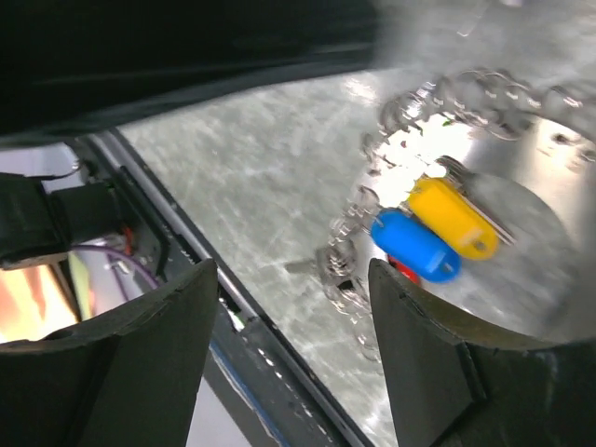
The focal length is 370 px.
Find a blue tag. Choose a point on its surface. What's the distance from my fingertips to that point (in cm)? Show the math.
Where the fingertips would meet: at (291, 267), depth: about 14.9 cm
Blue tag: at (398, 235), depth: about 19.0 cm
Ahead = object depth - fingertip depth = 19.0 - 14.9 = 4.1 cm
Right of the fingertips: about 5.4 cm
Down from the fingertips: about -1.2 cm
Total distance = sqrt(ahead^2 + right^2 + down^2) = sqrt(4.1^2 + 5.4^2 + (-1.2)^2) = 6.9 cm
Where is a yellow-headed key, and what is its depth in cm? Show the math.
Position in the image: (435, 202)
Edges: (416, 182), (490, 256)
Size in the image = sqrt((490 - 416)^2 + (256 - 182)^2) = 105 px
Actual size: about 4.9 cm
Depth = focal length * actual size / size in the image = 370 * 4.9 / 105 = 17.3 cm
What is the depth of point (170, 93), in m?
0.065
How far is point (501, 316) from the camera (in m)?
0.176
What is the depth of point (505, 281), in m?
0.171
